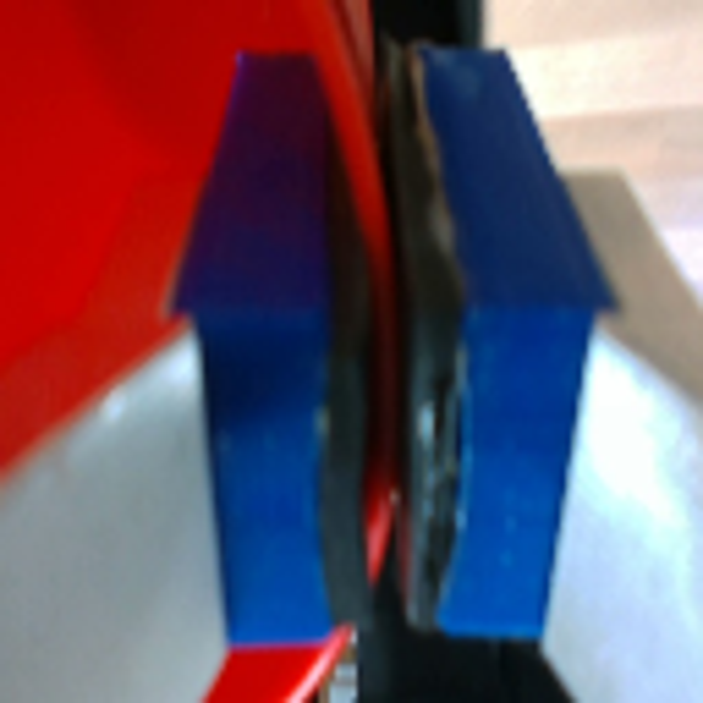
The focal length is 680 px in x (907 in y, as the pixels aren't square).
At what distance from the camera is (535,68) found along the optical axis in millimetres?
355

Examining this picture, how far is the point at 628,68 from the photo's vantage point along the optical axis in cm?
35.0

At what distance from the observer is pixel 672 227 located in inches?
15.40

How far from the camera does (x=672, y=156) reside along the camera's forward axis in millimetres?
370

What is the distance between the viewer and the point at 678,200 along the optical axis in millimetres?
382

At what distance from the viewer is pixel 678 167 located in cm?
37.2

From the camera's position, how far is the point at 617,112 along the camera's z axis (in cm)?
36.1

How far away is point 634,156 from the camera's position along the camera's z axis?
1.215 feet
